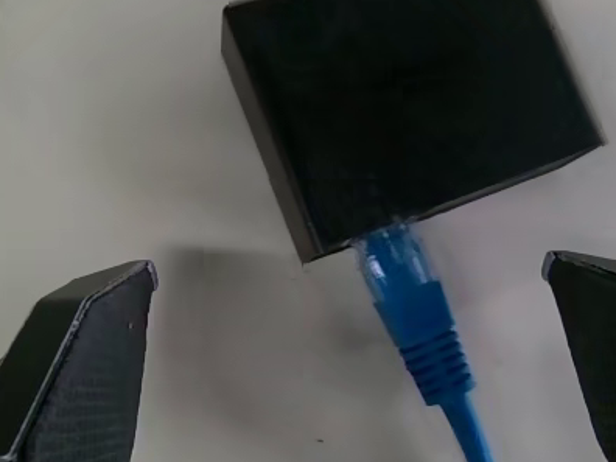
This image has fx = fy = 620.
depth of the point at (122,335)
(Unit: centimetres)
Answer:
roughly 8.3 centimetres
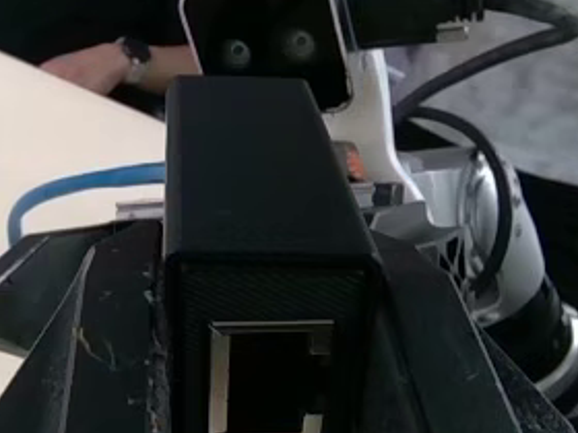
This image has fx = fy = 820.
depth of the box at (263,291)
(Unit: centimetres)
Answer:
roughly 7.6 centimetres
